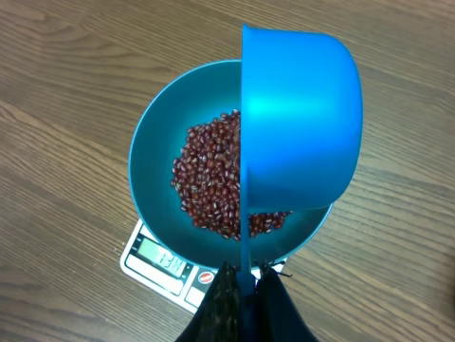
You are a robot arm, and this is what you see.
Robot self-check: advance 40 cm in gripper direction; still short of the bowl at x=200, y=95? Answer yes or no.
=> No
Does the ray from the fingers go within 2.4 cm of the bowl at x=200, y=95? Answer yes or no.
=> No
